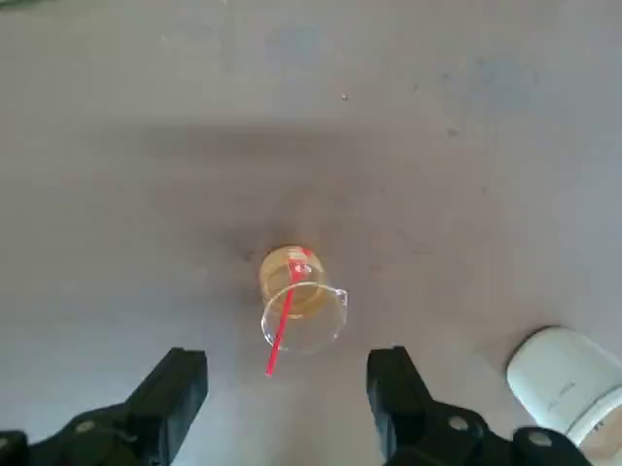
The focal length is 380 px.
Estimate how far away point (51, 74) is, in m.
0.316
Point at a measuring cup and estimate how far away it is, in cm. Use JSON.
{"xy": [293, 276], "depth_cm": 34.9}
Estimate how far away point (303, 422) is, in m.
0.522
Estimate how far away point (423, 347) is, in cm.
50.5
